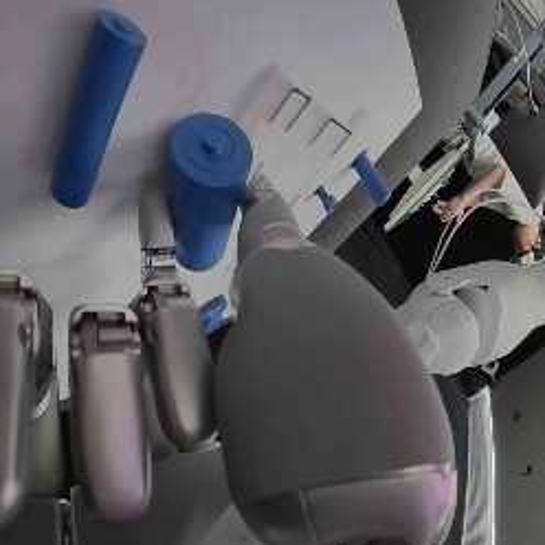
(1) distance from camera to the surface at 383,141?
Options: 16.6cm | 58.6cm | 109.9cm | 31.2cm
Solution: 31.2cm
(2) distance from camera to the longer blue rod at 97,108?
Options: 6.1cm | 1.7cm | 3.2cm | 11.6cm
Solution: 6.1cm
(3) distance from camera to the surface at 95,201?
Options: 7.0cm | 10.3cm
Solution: 10.3cm
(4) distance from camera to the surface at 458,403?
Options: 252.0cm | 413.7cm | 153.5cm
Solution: 252.0cm
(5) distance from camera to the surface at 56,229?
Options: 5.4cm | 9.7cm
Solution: 9.7cm
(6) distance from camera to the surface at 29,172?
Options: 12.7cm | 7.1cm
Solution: 7.1cm
